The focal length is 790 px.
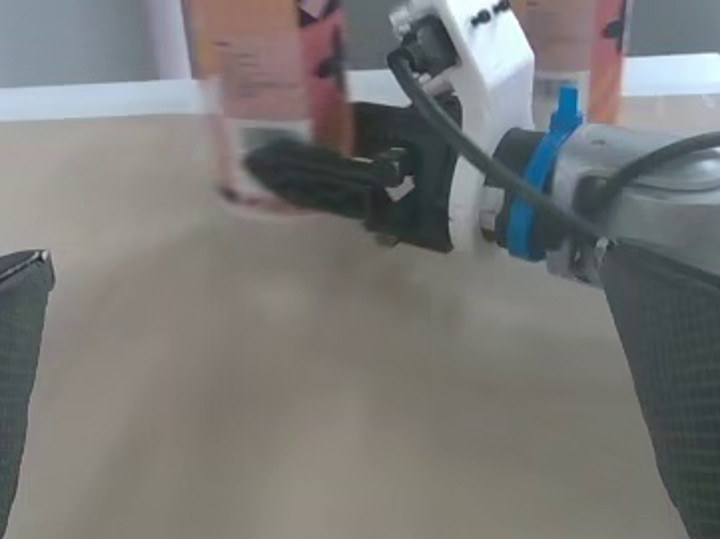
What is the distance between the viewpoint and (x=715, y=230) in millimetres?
269

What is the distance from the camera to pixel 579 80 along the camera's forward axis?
441mm

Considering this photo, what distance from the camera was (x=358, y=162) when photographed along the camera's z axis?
33.5cm

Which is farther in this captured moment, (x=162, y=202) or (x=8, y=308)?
(x=162, y=202)

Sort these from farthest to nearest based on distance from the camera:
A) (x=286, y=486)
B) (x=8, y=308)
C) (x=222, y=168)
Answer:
(x=222, y=168)
(x=286, y=486)
(x=8, y=308)

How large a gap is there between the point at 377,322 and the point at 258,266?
7.3cm

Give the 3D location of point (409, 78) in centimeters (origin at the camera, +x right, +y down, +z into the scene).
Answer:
(1.8, -7.1, 29.5)

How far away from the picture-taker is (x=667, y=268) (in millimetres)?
90

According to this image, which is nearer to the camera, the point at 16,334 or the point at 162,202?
the point at 16,334

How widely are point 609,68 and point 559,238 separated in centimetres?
18.8

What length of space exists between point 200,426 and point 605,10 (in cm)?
30.0

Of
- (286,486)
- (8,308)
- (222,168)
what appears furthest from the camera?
(222,168)

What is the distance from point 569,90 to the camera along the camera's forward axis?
304 mm

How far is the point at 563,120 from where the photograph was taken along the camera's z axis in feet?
0.992

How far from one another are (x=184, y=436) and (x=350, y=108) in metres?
0.171

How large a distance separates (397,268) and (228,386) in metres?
0.108

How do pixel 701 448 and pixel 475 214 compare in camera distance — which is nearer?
pixel 701 448

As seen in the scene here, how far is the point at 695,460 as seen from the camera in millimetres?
87

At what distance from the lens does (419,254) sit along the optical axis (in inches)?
15.08

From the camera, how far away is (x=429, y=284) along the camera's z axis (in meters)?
0.362

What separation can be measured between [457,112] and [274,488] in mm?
157

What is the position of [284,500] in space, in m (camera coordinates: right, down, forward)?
(-0.025, 0.076, 0.259)

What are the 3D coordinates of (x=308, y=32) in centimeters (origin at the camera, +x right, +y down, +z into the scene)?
(-2.3, -10.2, 33.7)
